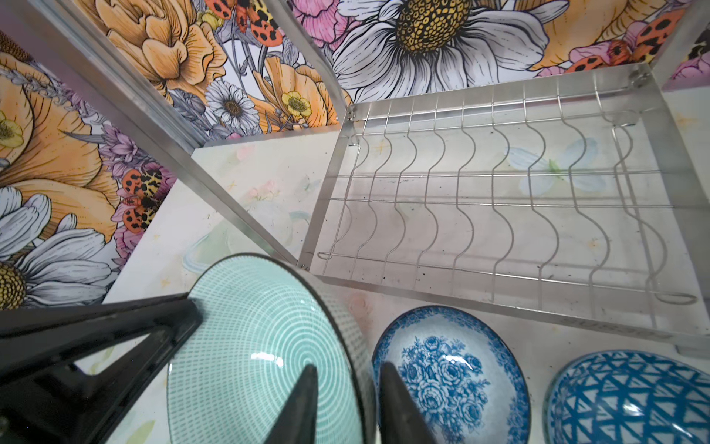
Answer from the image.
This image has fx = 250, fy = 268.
### Given point column 639, row 419 and point column 309, row 38, return the one closer to the camera.
point column 639, row 419

### Between point column 577, row 15 and point column 268, row 374, which is further from where the shot was taken?
point column 577, row 15

### What's the depth of point column 434, row 32 in this frame?
364 mm

### Guess how far point column 142, row 67 is from the lens.
543 mm

### Quick one: depth of point column 626, row 359?
178 mm

